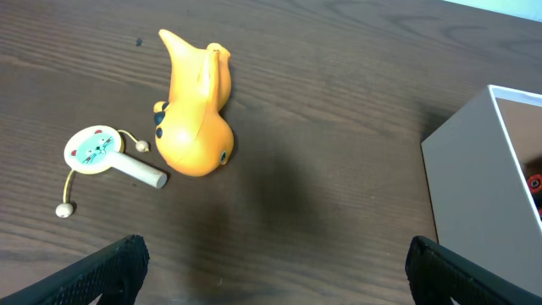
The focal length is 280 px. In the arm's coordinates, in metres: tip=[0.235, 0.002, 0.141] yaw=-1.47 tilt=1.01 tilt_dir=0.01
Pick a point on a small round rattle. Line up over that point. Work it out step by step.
Small round rattle: pixel (95, 147)
Where the gripper would land: (242, 289)
Error right in the image ≈ -0.149 m
Error up in the image ≈ 0.118 m
Image right, in the arm's axes = (cos(yaw), sin(yaw)) = (cos(-1.47), sin(-1.47)) = (0.101, -0.995)
Image up, in the arm's axes = (-sin(yaw), cos(yaw)) = (0.995, 0.101)
Move = error right * image right + error up * image up = -0.149 * (0.101, -0.995) + 0.118 * (0.995, 0.101) = (0.102, 0.160) m
New position = tip + move = (0.235, 0.002) + (0.102, 0.160) = (0.337, 0.162) m
Length of the move = sqrt(0.102^2 + 0.160^2) = 0.190 m
Lined up before the move (within 0.02 m)? 0.190 >= 0.02, so no
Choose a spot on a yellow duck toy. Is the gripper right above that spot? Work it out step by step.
Yellow duck toy: pixel (195, 135)
Where the gripper would land: (242, 289)
Error right in the image ≈ -0.049 m
Error up in the image ≈ 0.105 m
Image right, in the arm's axes = (cos(yaw), sin(yaw)) = (cos(-1.47), sin(-1.47)) = (0.101, -0.995)
Image up, in the arm's axes = (-sin(yaw), cos(yaw)) = (0.995, 0.101)
Move = error right * image right + error up * image up = -0.049 * (0.101, -0.995) + 0.105 * (0.995, 0.101) = (0.100, 0.059) m
New position = tip + move = (0.235, 0.002) + (0.100, 0.059) = (0.335, 0.061) m
Length of the move = sqrt(0.100^2 + 0.059^2) = 0.116 m
Lined up (within 0.02 m)? 0.116 >= 0.02, so no
